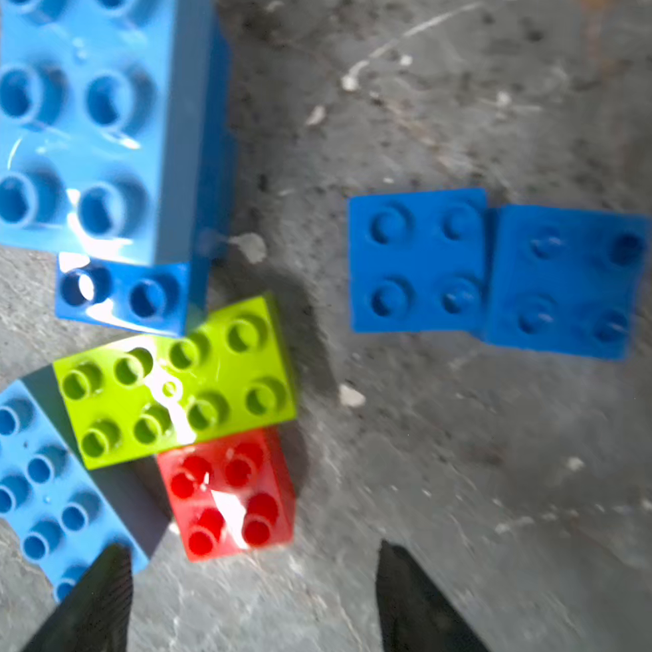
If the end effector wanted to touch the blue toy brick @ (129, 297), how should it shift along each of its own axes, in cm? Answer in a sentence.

The TCP reaches the blue toy brick @ (129, 297) after a tool-frame translation of 2.9 centimeters left, 4.8 centimeters up and 2.4 centimeters forward.

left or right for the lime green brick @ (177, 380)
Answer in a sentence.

To bring the tool in line with the lime green brick @ (177, 380), nudge it left.

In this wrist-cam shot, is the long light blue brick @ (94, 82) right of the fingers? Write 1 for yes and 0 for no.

0

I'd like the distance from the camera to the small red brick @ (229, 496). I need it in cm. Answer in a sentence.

From the viewpoint of this photo, the small red brick @ (229, 496) is 12.4 centimeters away.

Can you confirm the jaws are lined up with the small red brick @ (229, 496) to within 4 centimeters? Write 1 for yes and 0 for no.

1

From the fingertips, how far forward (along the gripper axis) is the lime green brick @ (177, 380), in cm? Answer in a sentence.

The axial distance from the jaws to the lime green brick @ (177, 380) is 3.7 centimeters.

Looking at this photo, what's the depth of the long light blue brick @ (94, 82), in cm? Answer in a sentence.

In camera coordinates, the long light blue brick @ (94, 82) has a depth of 7.2 centimeters.

